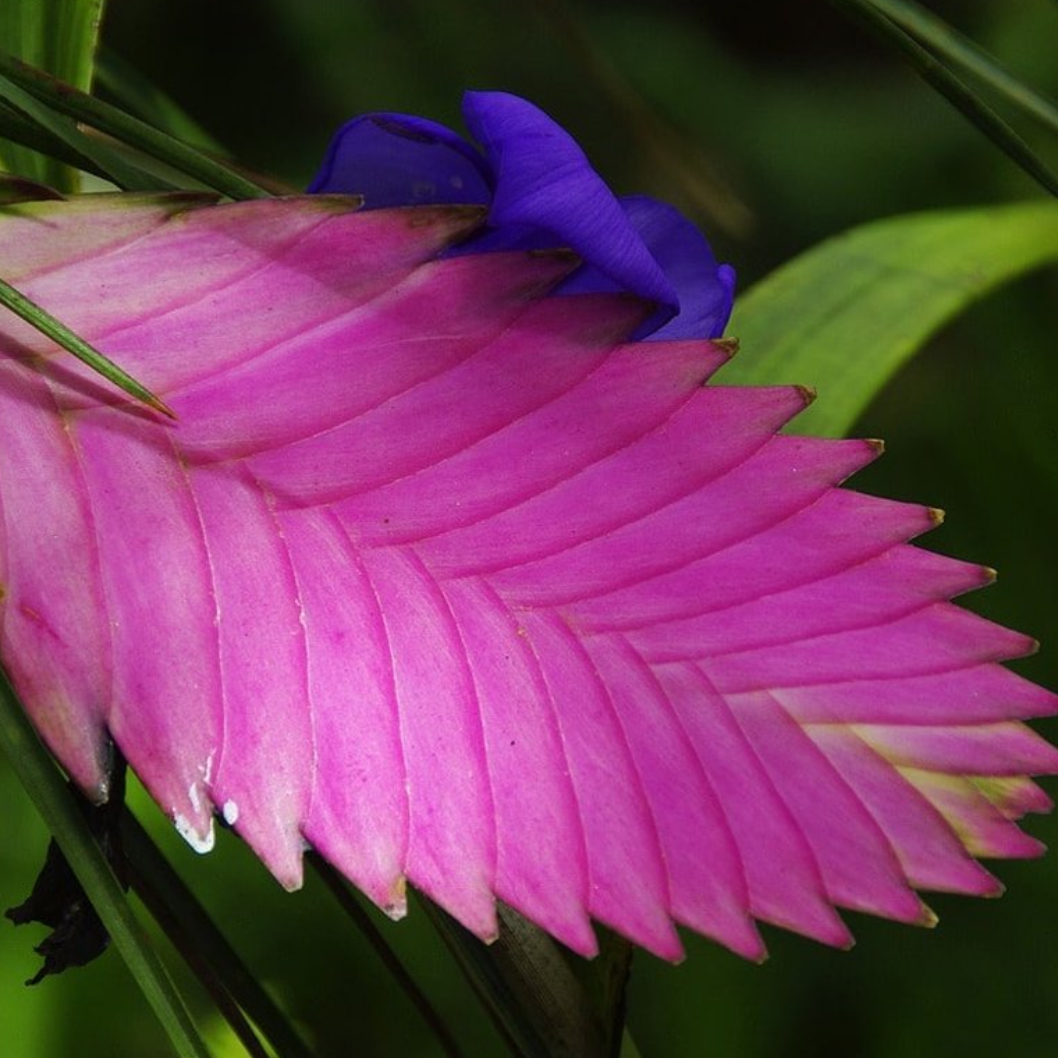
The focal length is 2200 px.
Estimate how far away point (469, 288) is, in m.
0.20
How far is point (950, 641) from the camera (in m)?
0.21
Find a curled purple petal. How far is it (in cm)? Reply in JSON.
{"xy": [538, 205], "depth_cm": 20.5}
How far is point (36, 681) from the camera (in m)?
0.19
